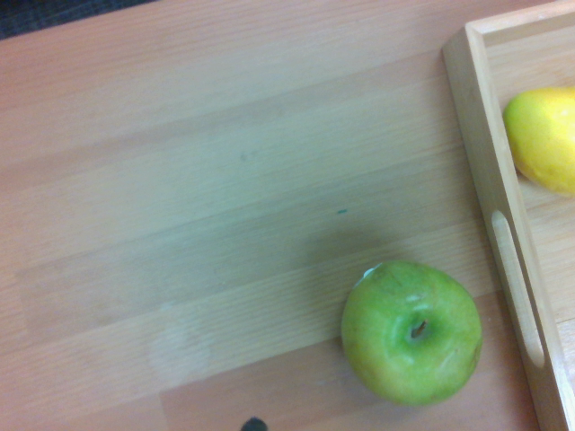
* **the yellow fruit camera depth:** 273 mm
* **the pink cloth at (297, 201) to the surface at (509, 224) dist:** No pink cloth visible
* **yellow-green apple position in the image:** (411, 332)
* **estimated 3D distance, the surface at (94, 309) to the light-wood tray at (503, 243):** 216 mm
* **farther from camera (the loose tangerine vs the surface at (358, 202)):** Not in the image
